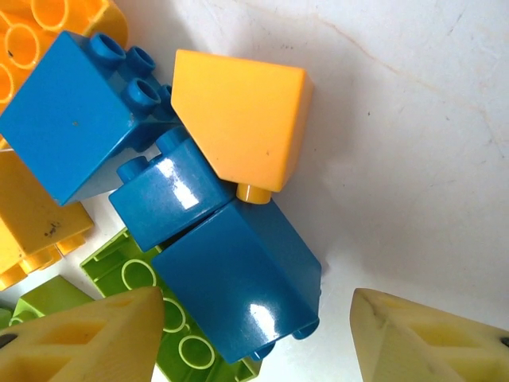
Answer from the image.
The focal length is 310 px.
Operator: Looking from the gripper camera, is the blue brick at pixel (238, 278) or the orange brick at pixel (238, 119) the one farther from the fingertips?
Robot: orange brick
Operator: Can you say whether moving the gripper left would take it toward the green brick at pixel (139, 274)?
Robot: Yes
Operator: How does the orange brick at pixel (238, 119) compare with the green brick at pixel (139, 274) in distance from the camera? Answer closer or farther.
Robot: closer
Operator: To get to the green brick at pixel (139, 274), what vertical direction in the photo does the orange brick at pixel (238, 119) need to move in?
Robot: down
